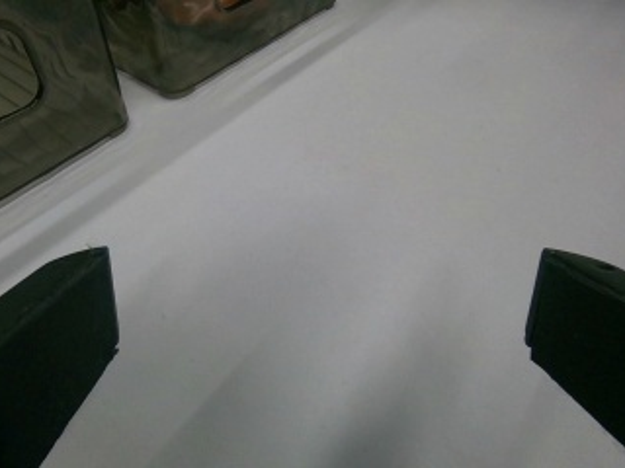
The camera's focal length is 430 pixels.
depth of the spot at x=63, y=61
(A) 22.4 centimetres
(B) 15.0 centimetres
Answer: (B)
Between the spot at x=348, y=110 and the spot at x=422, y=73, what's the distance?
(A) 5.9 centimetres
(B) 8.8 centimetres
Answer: (A)
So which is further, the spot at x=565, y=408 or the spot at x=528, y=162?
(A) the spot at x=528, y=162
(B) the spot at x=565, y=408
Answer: (A)
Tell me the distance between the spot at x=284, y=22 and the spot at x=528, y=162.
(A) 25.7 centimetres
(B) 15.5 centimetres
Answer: (B)
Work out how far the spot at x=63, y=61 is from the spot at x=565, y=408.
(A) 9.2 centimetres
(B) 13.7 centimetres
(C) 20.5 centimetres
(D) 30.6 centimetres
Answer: (C)
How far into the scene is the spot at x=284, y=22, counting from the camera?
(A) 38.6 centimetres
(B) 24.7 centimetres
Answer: (B)
